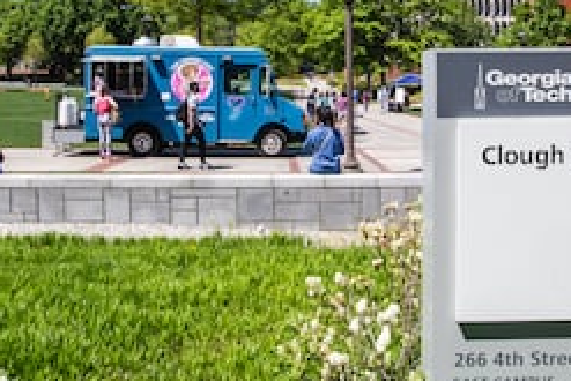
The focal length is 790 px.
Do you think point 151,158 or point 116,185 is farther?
point 151,158

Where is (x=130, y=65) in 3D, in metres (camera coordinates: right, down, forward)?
(-3.99, -3.24, 20.11)

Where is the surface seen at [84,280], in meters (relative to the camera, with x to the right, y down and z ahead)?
(-1.75, 0.77, 6.98)

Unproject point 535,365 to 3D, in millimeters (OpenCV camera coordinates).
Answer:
(1098, 764, 3515)

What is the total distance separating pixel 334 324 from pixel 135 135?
16346 mm

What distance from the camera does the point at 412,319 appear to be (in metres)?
4.59

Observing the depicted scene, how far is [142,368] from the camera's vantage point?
4.90m

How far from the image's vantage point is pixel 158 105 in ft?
66.2

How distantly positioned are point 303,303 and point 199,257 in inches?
77.1

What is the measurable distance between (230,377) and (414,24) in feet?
161

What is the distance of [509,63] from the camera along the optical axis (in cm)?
333

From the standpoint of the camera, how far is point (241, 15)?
2691cm

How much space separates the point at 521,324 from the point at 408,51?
47849 mm

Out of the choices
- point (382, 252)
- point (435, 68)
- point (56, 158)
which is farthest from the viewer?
point (56, 158)

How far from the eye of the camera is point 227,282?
6739mm

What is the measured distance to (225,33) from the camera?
206 feet

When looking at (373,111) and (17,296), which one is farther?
(373,111)

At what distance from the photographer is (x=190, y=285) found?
668 centimetres

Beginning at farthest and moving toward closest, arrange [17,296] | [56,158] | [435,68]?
[56,158] > [17,296] > [435,68]

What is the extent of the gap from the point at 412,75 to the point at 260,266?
60.4 metres

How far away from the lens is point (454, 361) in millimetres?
3472

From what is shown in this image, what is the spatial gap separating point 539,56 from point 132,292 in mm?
4265
